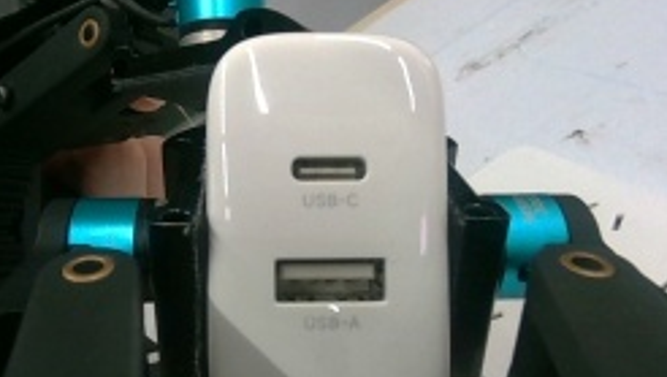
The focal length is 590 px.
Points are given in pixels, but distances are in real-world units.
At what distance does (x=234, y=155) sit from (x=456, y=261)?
37mm

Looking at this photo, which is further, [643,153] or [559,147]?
[559,147]

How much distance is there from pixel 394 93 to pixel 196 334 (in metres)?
0.045

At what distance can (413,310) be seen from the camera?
83 mm

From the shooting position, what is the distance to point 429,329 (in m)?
0.084

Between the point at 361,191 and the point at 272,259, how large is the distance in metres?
0.015

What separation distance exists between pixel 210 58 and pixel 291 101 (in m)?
0.027

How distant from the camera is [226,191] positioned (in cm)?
7.9

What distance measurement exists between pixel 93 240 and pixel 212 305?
2.1 cm

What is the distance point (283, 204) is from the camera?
80 mm

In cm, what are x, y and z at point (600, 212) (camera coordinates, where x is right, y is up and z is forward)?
(9.2, -0.9, 21.8)

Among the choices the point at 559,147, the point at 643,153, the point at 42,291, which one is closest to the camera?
the point at 42,291

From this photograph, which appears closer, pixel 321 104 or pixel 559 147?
pixel 321 104

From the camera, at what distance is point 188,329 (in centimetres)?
8.6

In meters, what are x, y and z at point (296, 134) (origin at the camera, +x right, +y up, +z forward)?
(-0.005, 0.007, 0.081)

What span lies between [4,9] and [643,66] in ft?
1.020

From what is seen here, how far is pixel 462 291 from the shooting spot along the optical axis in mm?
91

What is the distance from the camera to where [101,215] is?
8.6cm

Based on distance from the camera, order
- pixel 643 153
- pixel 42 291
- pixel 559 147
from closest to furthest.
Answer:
1. pixel 42 291
2. pixel 643 153
3. pixel 559 147

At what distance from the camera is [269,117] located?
8.0 cm

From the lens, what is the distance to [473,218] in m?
0.088

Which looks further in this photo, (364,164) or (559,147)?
(559,147)

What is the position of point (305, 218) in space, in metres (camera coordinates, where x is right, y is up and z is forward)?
(-0.004, -0.004, 0.080)
